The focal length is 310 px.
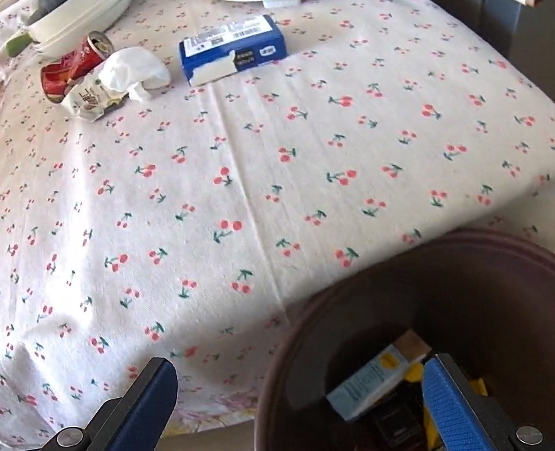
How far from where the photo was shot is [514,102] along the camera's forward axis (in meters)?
0.226

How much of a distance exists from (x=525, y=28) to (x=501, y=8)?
0.130 feet

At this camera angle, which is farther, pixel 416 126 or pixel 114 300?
pixel 416 126

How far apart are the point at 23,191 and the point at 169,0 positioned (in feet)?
1.096

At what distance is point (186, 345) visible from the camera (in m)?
0.191

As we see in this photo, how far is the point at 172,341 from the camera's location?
186 mm

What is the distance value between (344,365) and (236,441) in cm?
21.6

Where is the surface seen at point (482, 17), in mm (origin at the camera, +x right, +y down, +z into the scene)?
(270, -291, 370)

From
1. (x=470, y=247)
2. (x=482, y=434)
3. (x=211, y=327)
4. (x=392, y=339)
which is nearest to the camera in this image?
(x=482, y=434)

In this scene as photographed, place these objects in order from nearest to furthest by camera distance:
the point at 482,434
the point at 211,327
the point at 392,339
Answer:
the point at 482,434
the point at 211,327
the point at 392,339

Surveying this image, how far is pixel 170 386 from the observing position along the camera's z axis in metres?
0.099

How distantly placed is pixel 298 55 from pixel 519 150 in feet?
0.654

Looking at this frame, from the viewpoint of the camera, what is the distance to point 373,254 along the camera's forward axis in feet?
0.620

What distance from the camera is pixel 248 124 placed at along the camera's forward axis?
0.842 feet

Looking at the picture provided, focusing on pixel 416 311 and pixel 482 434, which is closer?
pixel 482 434

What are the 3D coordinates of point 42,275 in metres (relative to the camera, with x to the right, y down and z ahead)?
(-0.186, 0.035, 0.238)

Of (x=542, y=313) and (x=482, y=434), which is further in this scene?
(x=542, y=313)

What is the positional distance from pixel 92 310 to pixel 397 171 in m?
0.209

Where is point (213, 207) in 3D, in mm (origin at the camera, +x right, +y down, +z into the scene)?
(-40, -11, 220)

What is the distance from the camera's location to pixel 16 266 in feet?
0.824

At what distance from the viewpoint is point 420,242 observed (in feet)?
0.634

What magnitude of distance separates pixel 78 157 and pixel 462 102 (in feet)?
1.066

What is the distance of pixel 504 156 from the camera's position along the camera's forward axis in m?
0.202
